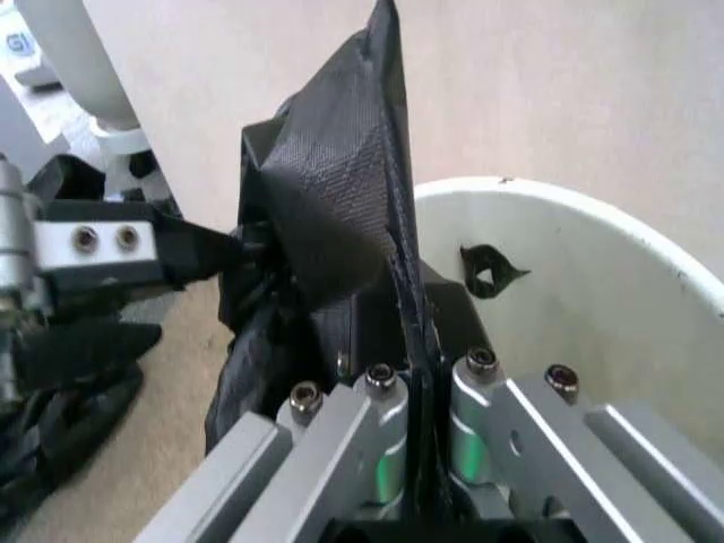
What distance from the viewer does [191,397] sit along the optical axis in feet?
1.76

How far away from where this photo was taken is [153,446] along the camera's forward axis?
19.57 inches

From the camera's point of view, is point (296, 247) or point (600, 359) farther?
point (600, 359)

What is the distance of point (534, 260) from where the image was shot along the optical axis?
10.35 inches

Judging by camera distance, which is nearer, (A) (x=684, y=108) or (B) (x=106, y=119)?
(A) (x=684, y=108)

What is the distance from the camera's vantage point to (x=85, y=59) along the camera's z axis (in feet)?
2.54

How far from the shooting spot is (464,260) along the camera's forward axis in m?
0.28

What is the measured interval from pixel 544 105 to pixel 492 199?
17.3 centimetres

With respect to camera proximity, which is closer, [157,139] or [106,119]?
[157,139]

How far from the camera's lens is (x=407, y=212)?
117mm

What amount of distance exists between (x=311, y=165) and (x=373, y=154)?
0.100 ft

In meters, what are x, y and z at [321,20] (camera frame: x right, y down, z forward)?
(-0.040, -0.212, 0.402)

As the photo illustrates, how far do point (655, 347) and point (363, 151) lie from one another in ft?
0.66

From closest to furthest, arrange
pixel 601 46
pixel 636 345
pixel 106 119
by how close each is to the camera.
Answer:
pixel 636 345
pixel 601 46
pixel 106 119

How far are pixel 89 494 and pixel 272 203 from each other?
1.628ft

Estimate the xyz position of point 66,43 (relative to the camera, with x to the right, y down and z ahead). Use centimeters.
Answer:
(-61.5, -36.7, 76.0)

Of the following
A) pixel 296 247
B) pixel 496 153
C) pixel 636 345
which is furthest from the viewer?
pixel 496 153

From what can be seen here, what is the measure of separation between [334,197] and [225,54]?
1.341 ft

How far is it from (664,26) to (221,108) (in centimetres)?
49.7

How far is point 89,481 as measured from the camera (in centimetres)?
47.9

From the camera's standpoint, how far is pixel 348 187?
0.440ft

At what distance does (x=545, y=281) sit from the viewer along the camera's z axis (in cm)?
26.4

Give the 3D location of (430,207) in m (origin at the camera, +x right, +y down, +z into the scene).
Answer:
(0.053, -0.037, 0.267)
